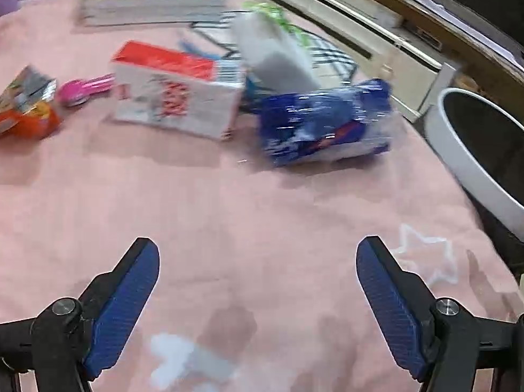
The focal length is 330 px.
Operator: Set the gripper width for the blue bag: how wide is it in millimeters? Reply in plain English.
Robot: Maybe 48 mm.
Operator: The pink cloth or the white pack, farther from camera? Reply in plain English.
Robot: It's the white pack.
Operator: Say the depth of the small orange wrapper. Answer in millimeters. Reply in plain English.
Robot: It's about 166 mm away.
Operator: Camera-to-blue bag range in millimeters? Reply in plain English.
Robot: Approximately 203 mm.
